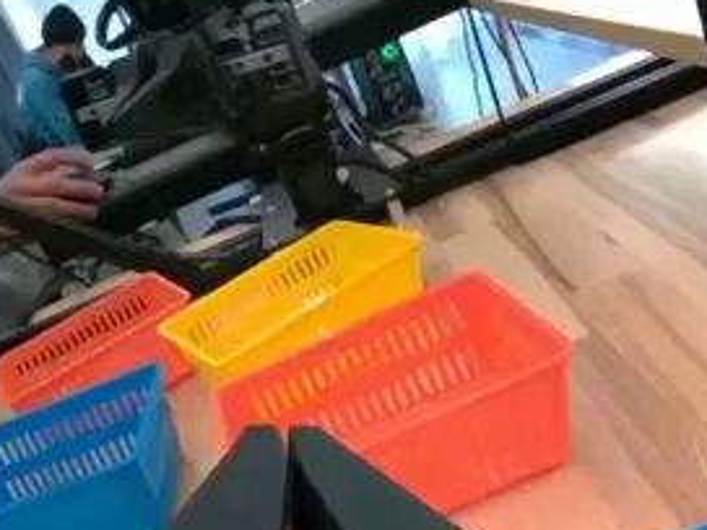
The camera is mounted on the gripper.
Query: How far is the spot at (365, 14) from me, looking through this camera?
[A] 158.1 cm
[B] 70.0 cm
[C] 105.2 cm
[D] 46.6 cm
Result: C
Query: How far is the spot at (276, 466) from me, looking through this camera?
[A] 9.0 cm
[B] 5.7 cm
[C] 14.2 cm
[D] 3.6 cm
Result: A
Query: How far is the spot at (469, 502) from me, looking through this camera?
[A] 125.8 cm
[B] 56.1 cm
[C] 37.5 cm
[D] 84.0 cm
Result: C
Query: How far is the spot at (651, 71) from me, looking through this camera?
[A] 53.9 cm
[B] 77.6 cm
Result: B
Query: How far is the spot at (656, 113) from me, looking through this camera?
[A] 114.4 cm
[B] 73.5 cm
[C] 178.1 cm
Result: B
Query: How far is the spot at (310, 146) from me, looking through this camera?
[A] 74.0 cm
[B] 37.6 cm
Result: A
